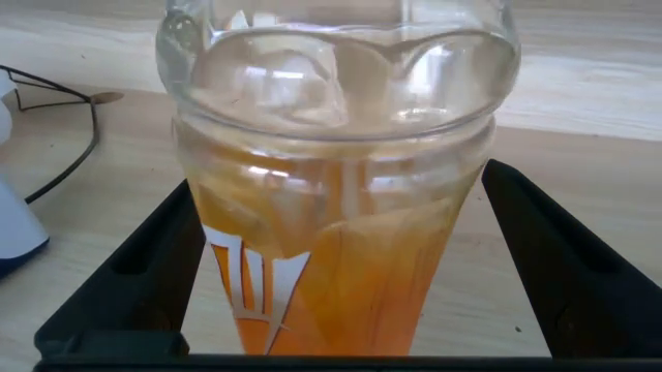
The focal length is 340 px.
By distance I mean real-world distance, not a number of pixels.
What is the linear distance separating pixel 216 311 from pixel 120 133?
0.29 metres

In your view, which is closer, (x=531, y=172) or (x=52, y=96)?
(x=531, y=172)

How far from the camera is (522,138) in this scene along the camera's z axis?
1.315ft

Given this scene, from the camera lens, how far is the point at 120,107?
1.525 ft

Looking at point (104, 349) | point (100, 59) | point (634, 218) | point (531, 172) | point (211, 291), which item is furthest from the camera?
point (100, 59)

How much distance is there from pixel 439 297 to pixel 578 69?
322 mm

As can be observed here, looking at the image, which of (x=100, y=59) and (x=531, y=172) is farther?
(x=100, y=59)

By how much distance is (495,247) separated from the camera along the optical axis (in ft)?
0.84

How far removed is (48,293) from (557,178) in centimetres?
42.9

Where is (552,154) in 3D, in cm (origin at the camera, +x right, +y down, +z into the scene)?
(24.5, -3.5, 37.2)

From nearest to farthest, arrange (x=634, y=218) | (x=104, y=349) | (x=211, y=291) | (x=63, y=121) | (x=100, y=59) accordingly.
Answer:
1. (x=104, y=349)
2. (x=211, y=291)
3. (x=634, y=218)
4. (x=63, y=121)
5. (x=100, y=59)

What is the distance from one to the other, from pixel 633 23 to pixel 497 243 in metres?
0.28

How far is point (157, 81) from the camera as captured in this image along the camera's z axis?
1.648 ft

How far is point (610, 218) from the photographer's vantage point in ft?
0.94

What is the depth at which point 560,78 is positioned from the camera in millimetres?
382

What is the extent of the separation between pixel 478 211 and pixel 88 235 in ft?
1.03

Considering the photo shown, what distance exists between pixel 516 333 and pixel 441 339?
0.05 m

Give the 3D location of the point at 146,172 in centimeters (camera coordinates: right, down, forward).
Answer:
(-17.9, -1.4, 33.7)

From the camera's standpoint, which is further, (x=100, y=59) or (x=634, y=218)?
(x=100, y=59)

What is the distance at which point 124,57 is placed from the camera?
0.49 meters

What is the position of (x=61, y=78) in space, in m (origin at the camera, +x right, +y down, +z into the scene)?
(-0.417, -0.171, 0.534)

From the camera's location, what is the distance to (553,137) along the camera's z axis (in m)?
0.40

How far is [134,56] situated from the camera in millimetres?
488
